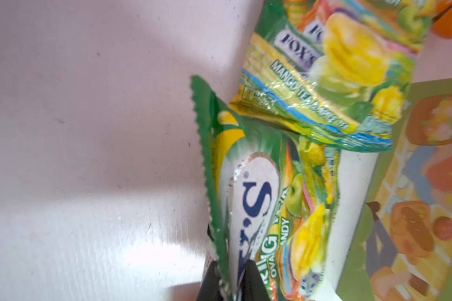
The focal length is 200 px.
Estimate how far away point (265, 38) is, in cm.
11.7
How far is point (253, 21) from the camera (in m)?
0.134
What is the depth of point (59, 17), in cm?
10.0
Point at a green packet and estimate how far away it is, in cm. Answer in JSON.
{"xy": [327, 73], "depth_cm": 11.9}
